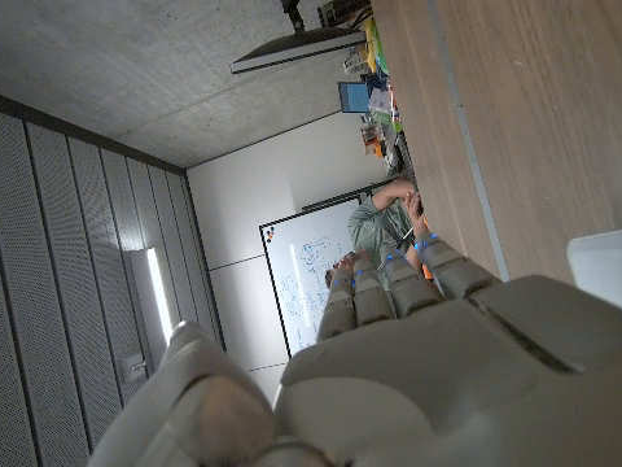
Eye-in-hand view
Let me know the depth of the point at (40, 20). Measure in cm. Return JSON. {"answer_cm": 101}
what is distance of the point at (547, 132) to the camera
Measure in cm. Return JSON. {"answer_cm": 17}
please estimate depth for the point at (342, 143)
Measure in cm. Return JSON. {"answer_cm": 231}
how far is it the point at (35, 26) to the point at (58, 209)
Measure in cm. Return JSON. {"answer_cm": 73}
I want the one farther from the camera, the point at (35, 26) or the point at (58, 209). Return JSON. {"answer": "point at (58, 209)"}
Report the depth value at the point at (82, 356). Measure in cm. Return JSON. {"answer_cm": 132}
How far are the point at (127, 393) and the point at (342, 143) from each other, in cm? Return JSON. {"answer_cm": 207}
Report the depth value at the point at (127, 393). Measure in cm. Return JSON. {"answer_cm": 148}
